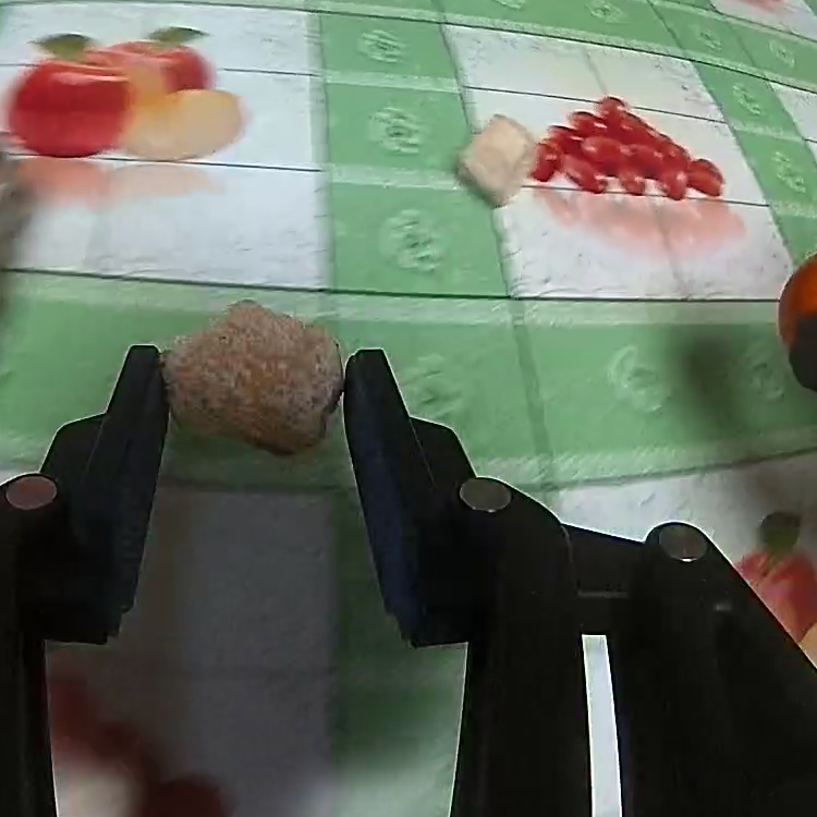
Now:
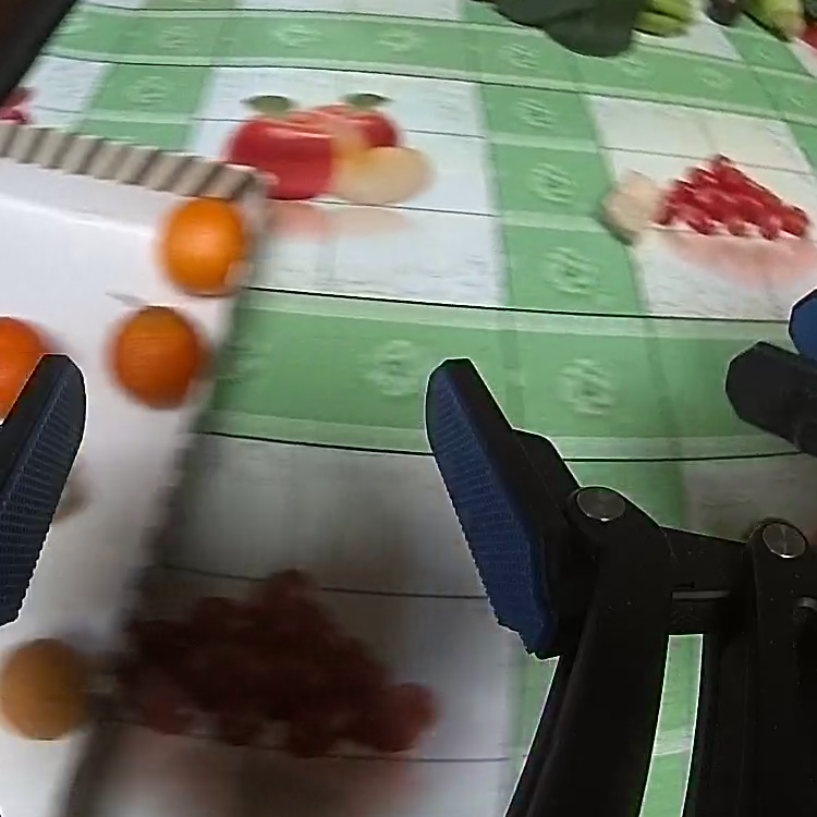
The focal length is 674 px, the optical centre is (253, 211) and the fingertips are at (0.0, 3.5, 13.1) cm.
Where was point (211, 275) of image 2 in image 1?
out of view
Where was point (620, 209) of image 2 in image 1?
[482, 163]
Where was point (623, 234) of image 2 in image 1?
[485, 193]
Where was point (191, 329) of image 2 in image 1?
out of view
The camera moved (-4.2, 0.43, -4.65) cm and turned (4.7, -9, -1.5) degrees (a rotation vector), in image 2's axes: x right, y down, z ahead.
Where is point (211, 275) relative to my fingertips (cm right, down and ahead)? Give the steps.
Match in image 1: out of view, so can't triangulate
Depth ~ 22.1 cm
Right of the camera = (x - centre x) * depth / focal length = (211 - 253) * 22.1 / 674 = -1.4 cm
Down from the camera = (y - centre y) * depth / focal length = (275 - 211) * 22.1 / 674 = 2.1 cm
From the fingertips = (right, down, depth) - fingertips = (-1.4, 2.1, 22.1) - (0.0, 3.5, 13.1) = (-1.4, -1.4, 9.0) cm
If I closed now, would that point be between the fingertips? no
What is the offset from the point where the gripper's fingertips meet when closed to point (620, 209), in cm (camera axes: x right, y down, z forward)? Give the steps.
Match in image 1: (482, 163)
Lens distortion: too large to triangulate
Depth ~ 24.2 cm
Right of the camera ~ 14.7 cm
Down from the camera ~ -0.1 cm
From the fingertips = (right, down, depth) - fingertips = (14.7, -0.1, 24.2) - (0.0, 3.5, 13.1) = (14.7, -3.6, 11.1) cm
If I closed now, would that point be between the fingertips? no
